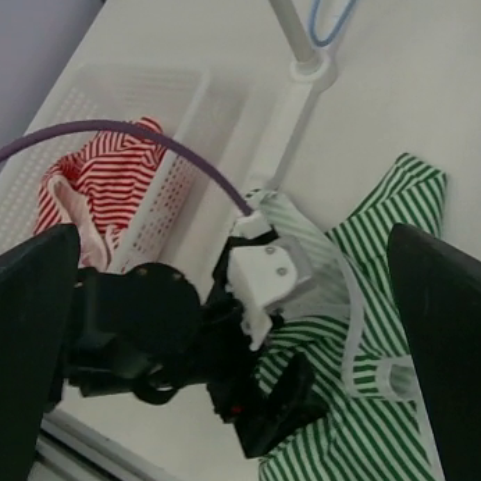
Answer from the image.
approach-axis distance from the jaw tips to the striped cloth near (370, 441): 2.7 centimetres
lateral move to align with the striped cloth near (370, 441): Right 10.8 centimetres
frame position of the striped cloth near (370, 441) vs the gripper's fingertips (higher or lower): Lower
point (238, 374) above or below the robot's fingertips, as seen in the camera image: Below
